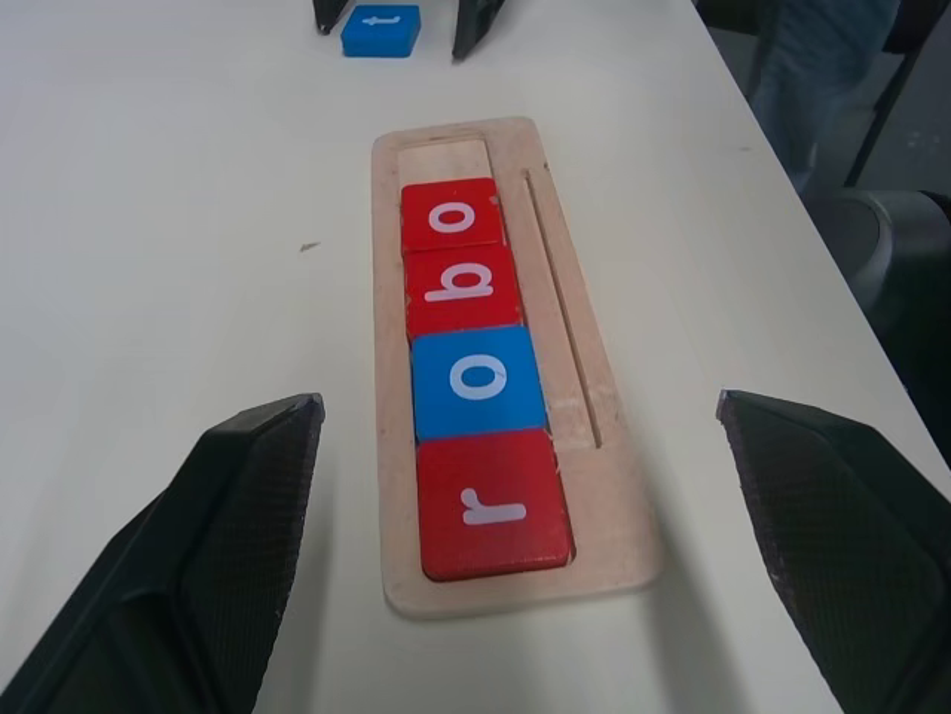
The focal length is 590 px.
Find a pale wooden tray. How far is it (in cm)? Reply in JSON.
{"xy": [609, 509], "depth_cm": 12.0}
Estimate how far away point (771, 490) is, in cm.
8.7
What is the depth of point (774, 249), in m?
0.167
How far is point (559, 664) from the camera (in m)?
0.108
